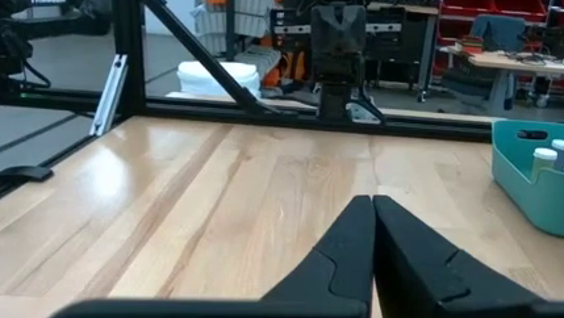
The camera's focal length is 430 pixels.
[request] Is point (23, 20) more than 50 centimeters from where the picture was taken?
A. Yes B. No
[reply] A. Yes
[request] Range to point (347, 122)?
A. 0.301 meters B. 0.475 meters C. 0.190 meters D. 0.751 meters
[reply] D. 0.751 meters
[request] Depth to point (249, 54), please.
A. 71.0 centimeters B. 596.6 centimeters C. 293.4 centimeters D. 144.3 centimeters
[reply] C. 293.4 centimeters
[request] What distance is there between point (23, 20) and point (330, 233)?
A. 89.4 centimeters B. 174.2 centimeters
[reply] A. 89.4 centimeters
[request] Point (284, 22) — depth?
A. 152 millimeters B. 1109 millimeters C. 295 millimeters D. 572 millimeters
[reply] D. 572 millimeters
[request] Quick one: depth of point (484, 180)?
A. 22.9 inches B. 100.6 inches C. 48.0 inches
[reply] A. 22.9 inches
